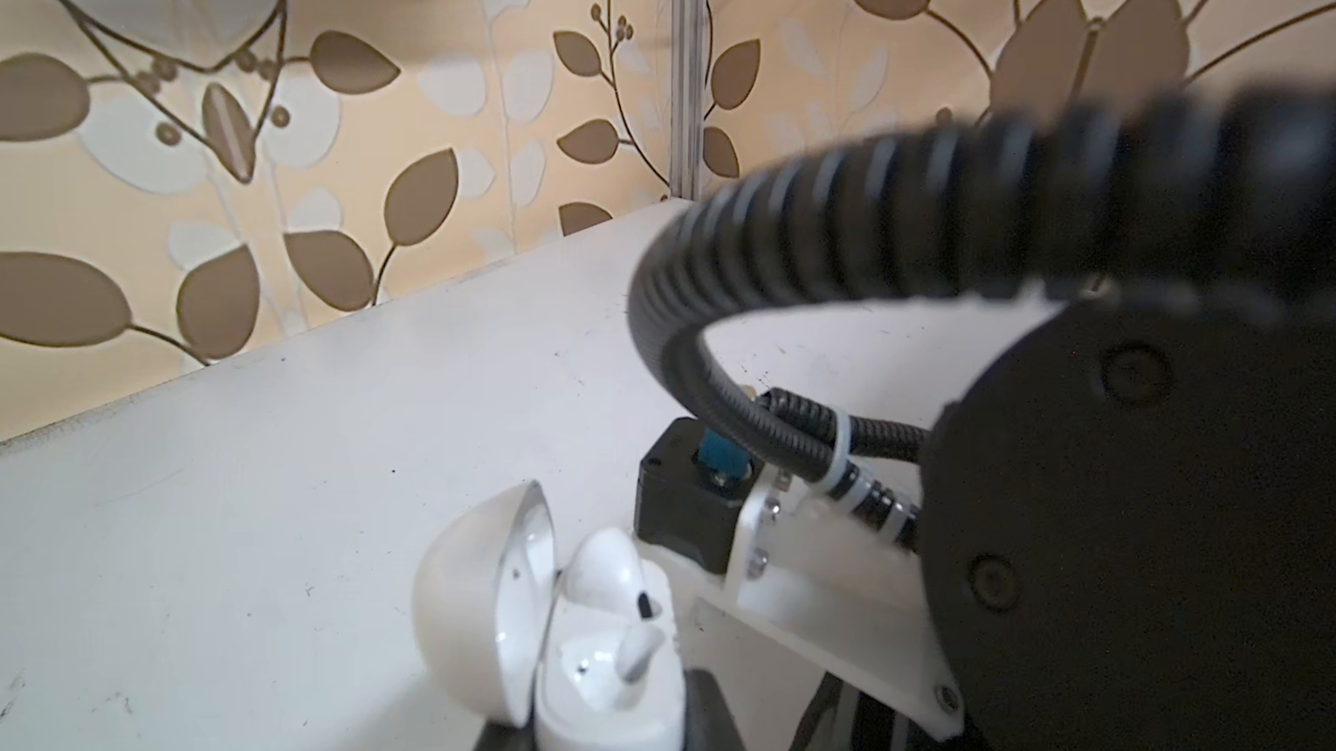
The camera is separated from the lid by 82 millimeters.
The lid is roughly 20 millimeters across.
